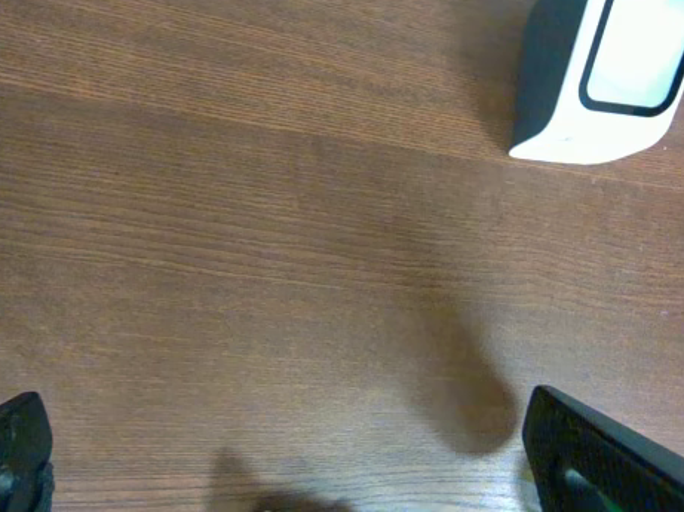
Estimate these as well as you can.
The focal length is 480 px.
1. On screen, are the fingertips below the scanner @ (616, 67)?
Yes.
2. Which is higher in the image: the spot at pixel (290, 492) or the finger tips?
The finger tips.
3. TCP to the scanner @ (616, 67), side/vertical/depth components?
20.0 cm to the right, 4.1 cm up, 24.2 cm forward.
